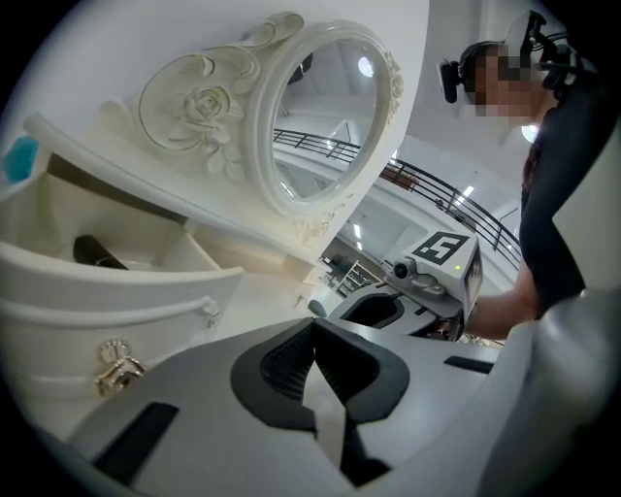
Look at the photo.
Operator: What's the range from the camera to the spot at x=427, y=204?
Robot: That's 2.330 m.
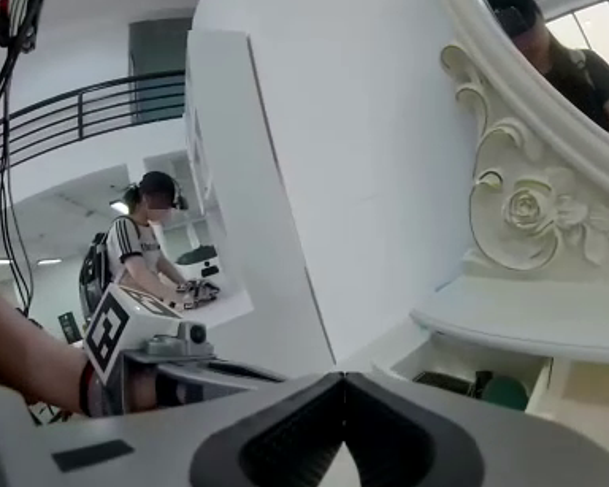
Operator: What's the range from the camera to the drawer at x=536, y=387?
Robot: That's 0.114 m.
